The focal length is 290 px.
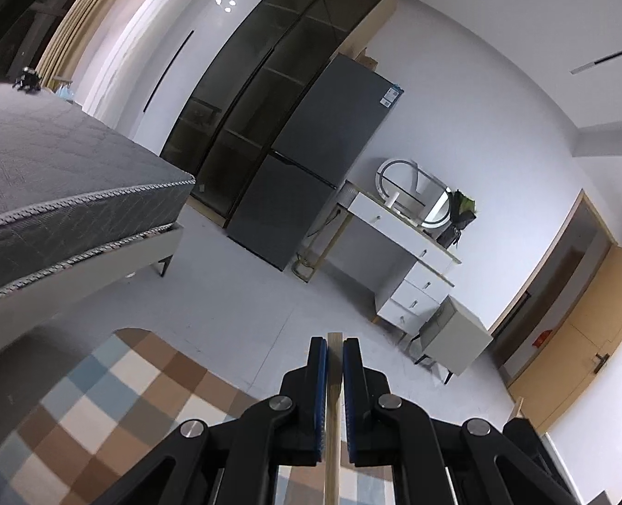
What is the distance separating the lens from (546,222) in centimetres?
193.8

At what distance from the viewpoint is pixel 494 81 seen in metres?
1.74

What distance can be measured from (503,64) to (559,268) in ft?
10.12

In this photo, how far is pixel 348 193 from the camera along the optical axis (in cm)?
174.4

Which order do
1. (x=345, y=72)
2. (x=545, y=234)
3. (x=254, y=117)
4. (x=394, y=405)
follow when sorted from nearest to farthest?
(x=394, y=405) → (x=345, y=72) → (x=254, y=117) → (x=545, y=234)

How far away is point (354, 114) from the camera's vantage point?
5.103 ft

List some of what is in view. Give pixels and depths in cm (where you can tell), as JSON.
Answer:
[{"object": "light wooden chopstick", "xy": [332, 447]}, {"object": "dark fridge", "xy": [306, 166], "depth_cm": 166.8}, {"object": "checked cloth", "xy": [102, 415]}, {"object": "white dresser", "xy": [428, 279], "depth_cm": 180.3}, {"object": "grey mattress", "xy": [32, 183]}]

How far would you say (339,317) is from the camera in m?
1.78

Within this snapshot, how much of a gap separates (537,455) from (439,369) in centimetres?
217.2

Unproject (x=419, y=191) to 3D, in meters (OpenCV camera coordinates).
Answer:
(0.828, -0.484, 2.066)

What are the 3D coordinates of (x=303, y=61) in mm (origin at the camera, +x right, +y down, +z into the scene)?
(-73, -1291, 1615)

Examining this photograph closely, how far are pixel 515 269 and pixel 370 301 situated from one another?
1.39 m

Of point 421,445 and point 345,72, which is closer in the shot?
point 421,445

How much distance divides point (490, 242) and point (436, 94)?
51.80 inches

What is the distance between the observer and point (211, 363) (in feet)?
2.95

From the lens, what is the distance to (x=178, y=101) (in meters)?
1.80

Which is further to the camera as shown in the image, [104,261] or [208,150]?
[208,150]

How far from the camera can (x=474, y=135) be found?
189.8cm
